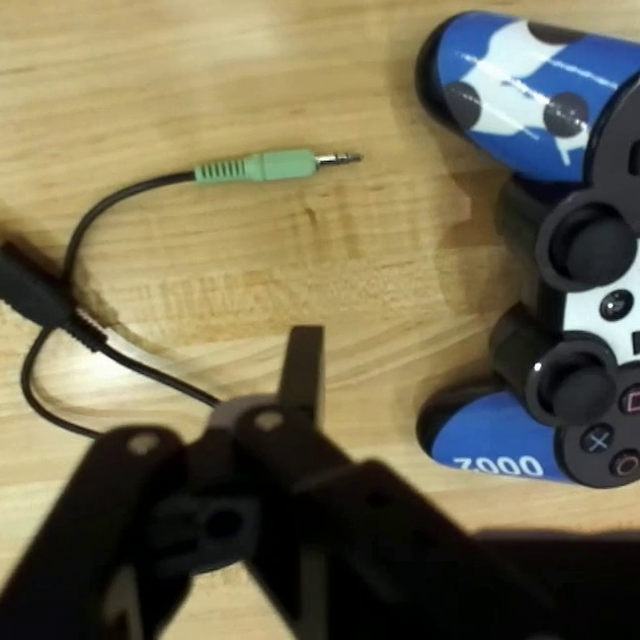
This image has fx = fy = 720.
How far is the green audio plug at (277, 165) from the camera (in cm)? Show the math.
Real size ≈ 5.1 cm
Endpoints: (192, 173), (359, 158)
Size in pixels = √((359 - 192)² + (173 - 158)²) = 168 px
Distance = focal length × real size / size in pixels = 720 × 5.1 / 168 = 21.9 cm
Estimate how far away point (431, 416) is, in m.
0.26
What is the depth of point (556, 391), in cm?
21.6
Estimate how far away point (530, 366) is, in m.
0.22
